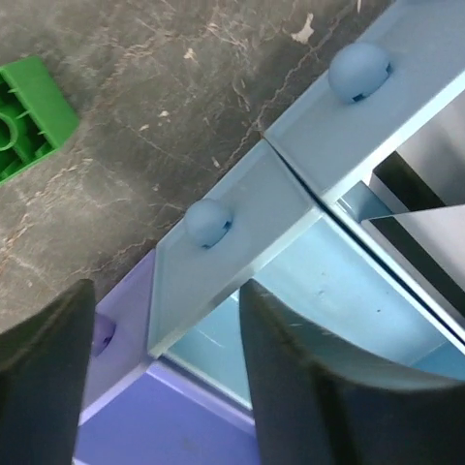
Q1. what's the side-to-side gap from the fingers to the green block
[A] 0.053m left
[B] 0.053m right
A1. A

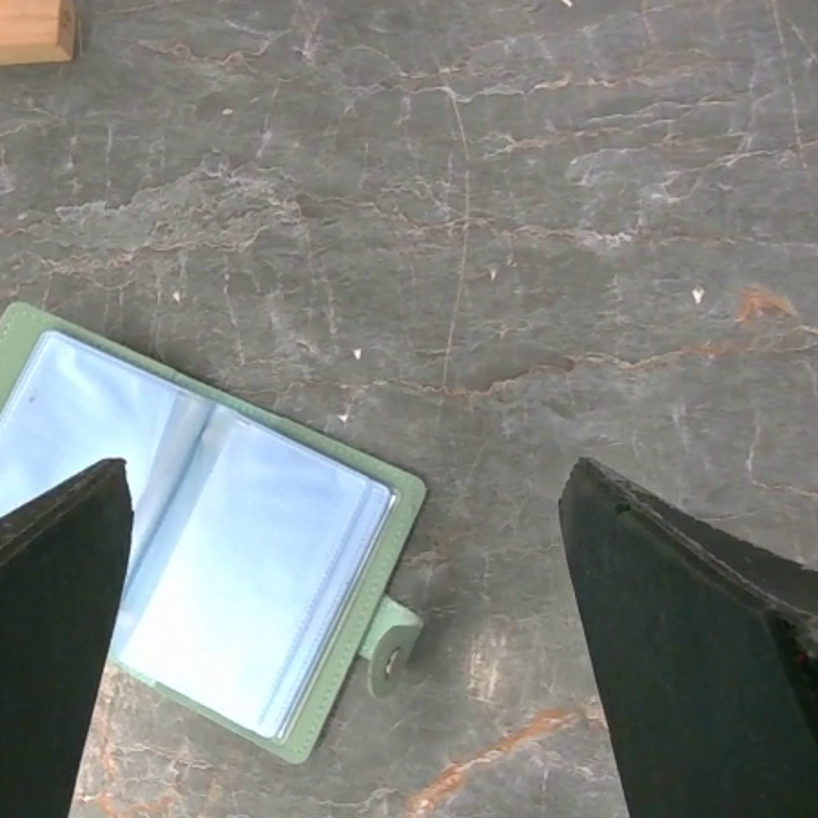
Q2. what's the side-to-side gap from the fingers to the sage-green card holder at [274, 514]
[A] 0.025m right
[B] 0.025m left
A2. B

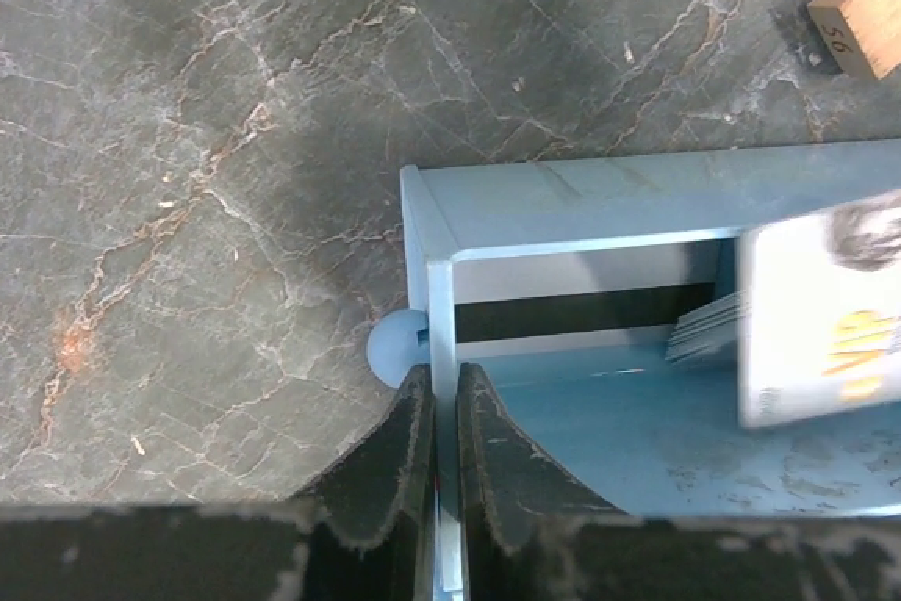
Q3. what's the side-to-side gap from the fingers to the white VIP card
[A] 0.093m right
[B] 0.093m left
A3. A

